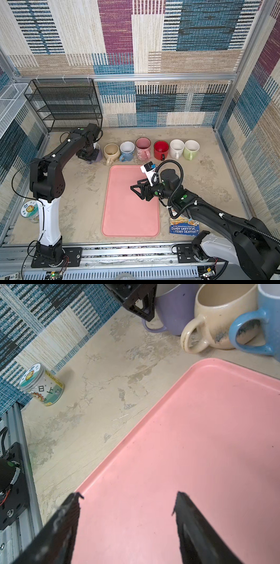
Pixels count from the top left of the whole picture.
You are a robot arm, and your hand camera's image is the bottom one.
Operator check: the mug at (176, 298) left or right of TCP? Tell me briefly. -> Measured against the claw, the mug at (176, 298) lies right.
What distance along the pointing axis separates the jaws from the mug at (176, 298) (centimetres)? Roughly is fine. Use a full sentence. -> Depth-wise, along the approach, the mug at (176, 298) lies in front of the fingers by 29 centimetres.
